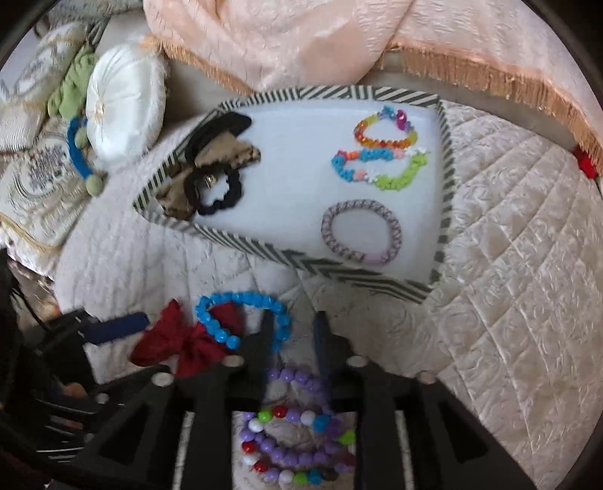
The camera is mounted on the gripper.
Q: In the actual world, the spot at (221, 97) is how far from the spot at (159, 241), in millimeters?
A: 391 mm
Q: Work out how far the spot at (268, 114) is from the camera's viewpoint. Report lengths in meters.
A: 0.296 m
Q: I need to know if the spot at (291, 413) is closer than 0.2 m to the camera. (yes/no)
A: yes
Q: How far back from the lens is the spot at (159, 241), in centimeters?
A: 24.6 cm
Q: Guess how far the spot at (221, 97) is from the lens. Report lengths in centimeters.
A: 42.0 cm
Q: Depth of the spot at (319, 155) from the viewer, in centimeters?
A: 21.8 cm
